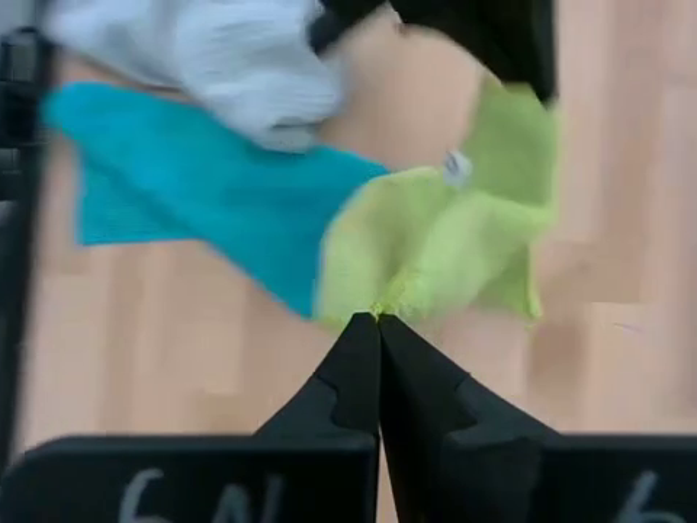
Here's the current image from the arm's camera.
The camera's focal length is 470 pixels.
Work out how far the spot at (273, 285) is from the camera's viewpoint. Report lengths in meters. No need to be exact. 0.38 meters.
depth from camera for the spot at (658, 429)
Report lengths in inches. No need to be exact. 15 inches.
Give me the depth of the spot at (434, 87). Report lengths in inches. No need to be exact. 16 inches.
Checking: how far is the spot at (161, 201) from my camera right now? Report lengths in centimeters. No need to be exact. 38 centimeters.
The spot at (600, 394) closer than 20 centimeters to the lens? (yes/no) No.
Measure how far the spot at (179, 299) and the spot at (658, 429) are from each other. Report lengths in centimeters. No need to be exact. 41 centimeters.
